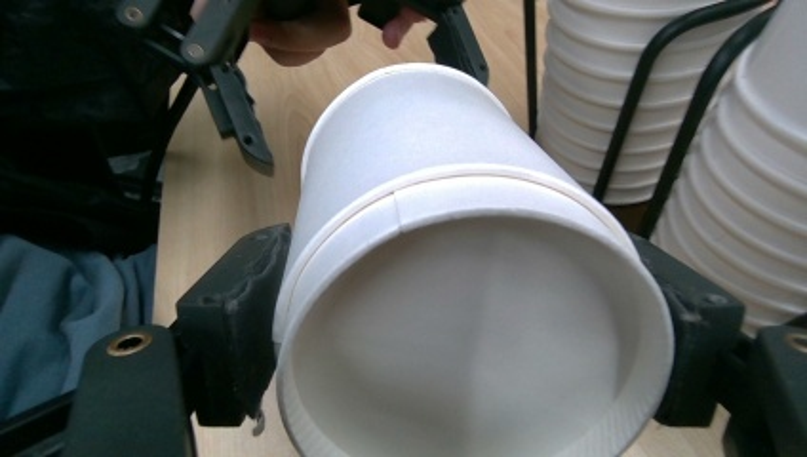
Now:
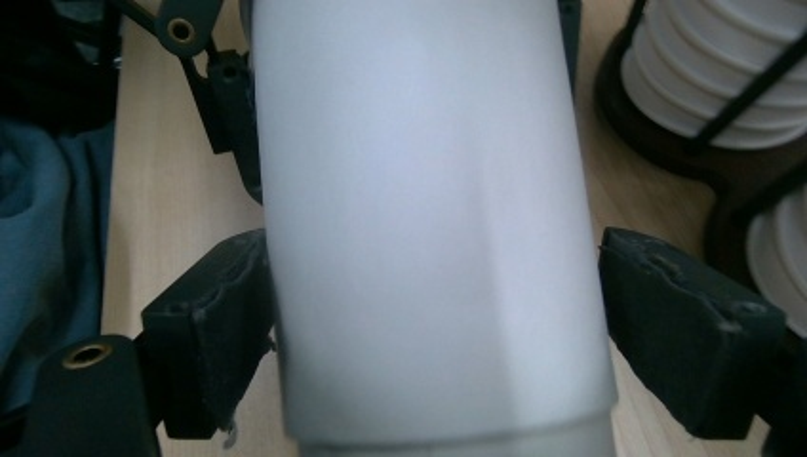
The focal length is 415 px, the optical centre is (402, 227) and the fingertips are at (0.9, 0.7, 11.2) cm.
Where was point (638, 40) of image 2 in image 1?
[540, 124]
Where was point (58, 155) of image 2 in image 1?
[115, 272]
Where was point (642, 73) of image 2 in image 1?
[551, 146]
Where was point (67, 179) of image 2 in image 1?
[122, 289]
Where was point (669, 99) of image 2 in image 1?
[572, 161]
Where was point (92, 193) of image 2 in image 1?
[139, 300]
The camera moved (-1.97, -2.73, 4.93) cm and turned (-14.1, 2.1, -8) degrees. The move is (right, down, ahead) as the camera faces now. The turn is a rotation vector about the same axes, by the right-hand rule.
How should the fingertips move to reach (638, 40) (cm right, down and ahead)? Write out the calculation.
Same point in image 1: (540, 124)
Lens distortion: small
Corrected for the turn = (540, 124) rotated by (14.1, -2.1, 8) degrees = (557, 30)
Disparity in x = 557 − 638 = -81 px
Pixels from centre = 557 − 402 = 155 px
Depth = (focal length × move right − pixels from centre × move ahead) / disparity = (415 × (-1.97) − 155 × 4.93) / (-81) = (-817.55 − 764.15) / (-81) = -1581.7 / (-81) = 19.5 cm
Right of the camera ≈ 11.2 cm
Down from the camera ≈ -8.9 cm
Offset = (right, down, depth) − fingertips = (11.2, -8.9, 19.5) − (0.9, 0.7, 11.2) = (10.3, -9.6, 8.3) cm
Between the fingers? no
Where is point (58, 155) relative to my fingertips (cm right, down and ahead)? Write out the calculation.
Same point in image 1: (115, 272)
Lens distortion: small
Corrected for the turn = (115, 272) rotated by (14.1, -2.1, 8) degrees = (91, 126)
Disparity in x = 91 − 58 = 33 px
Pixels from centre = 91 − 402 = -311 px
Depth = (focal length × move right − pixels from centre × move ahead) / disparity = (415 × (-1.97) − (-311) × 4.93) / 33 = (-817.55 − (-1533.23)) / 33 = 715.68 / 33 = 21.7 cm
Right of the camera ≈ -18.2 cm
Down from the camera ≈ -3.8 cm
Offset = (right, down, depth) − fingertips = (-18.2, -3.8, 21.7) − (0.9, 0.7, 11.2) = (-19.1, -4.5, 10.5) cm
Between the fingers? no
